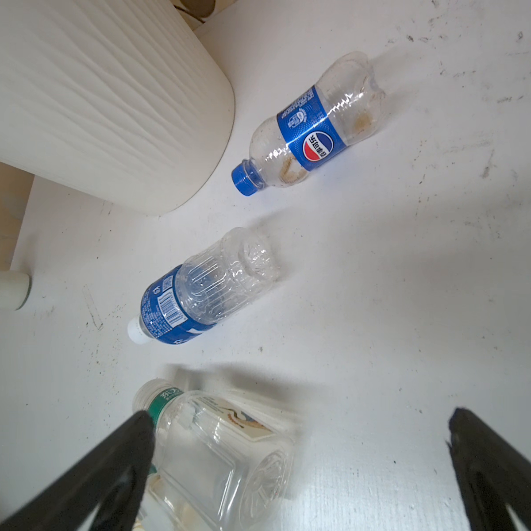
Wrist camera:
Question: What does the arm have to do, in the gripper's frame, to bring its fingertips to the plain bottle seen at [334, 115]? I need it in millimetres.
Answer: About 29 mm right, 75 mm up and 203 mm forward.

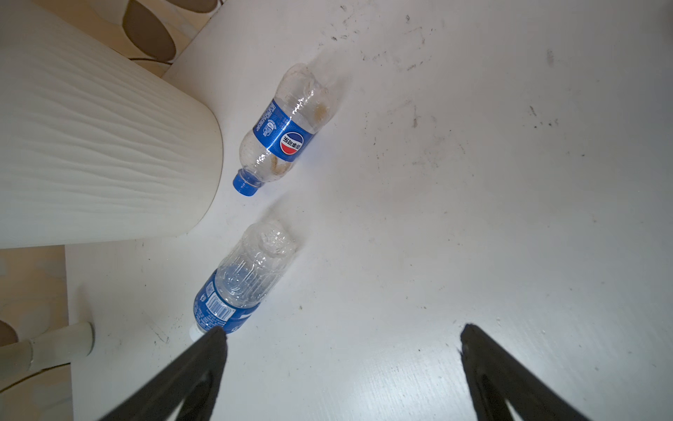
Question: What does the arm have to do, in the gripper's frame, to bring its fingertips to the blue label seen at [284, 138]? I need it in millimetres.
Answer: About 62 mm left, 33 mm up and 196 mm forward.

